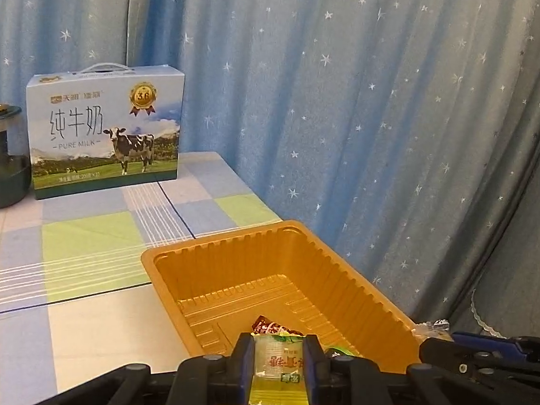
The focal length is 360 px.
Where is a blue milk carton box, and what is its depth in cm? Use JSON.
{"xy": [106, 128], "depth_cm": 51.4}
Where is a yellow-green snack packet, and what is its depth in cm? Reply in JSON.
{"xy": [277, 376], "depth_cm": 13.4}
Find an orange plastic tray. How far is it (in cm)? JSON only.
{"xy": [277, 271], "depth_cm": 47.2}
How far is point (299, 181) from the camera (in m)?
0.939
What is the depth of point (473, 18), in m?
0.730
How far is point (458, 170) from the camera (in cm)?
97.2
